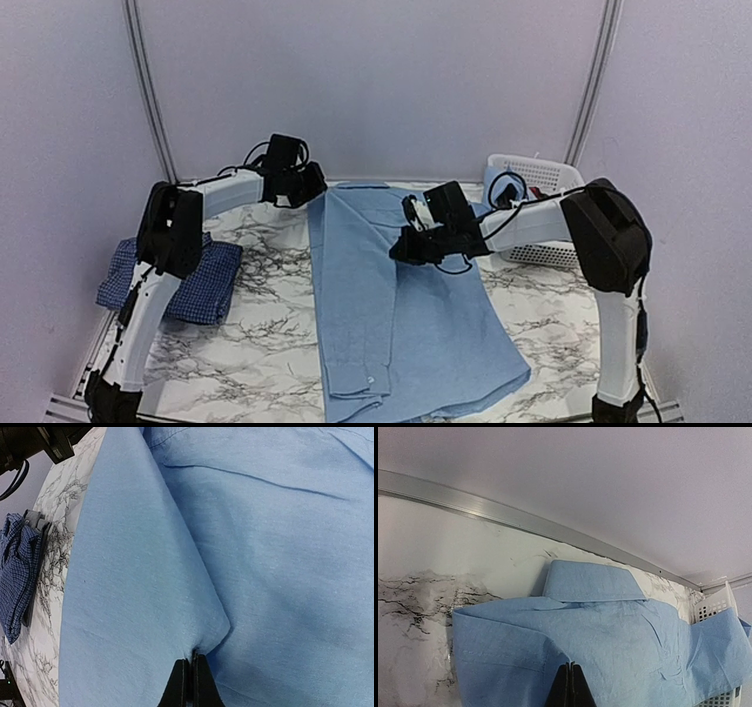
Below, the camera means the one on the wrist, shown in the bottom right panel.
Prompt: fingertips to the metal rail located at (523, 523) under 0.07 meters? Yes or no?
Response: no

